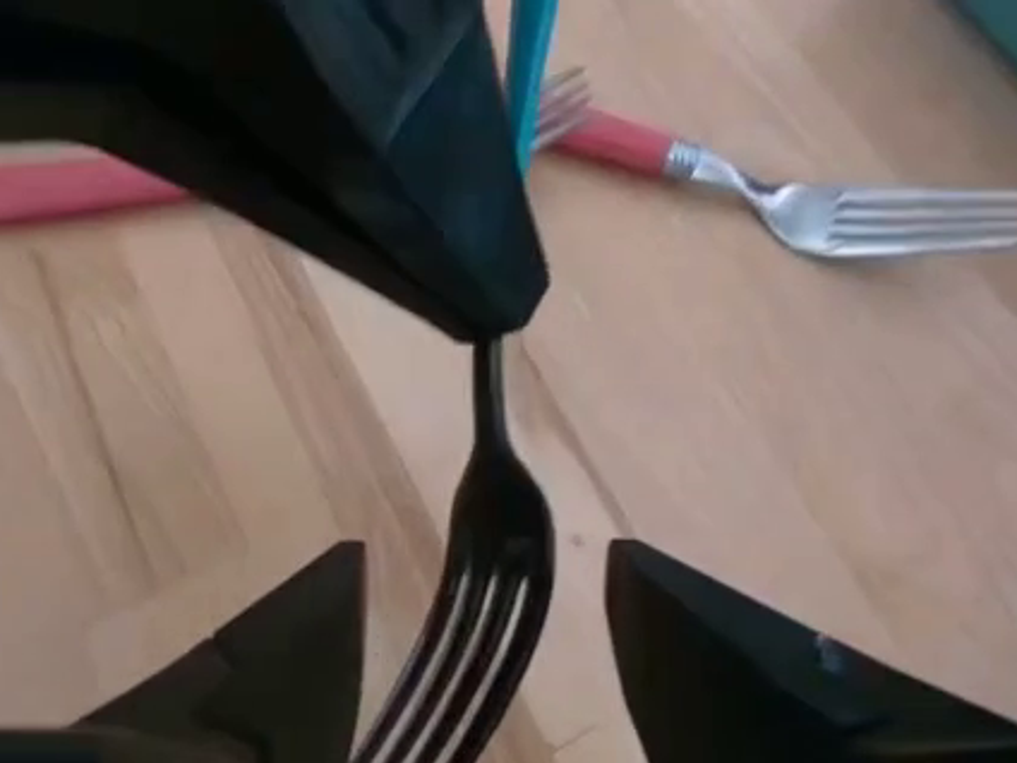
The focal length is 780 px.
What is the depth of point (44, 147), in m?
0.244
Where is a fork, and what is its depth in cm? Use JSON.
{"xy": [828, 219], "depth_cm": 23.7}
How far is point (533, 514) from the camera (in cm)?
11.1
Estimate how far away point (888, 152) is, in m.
0.249
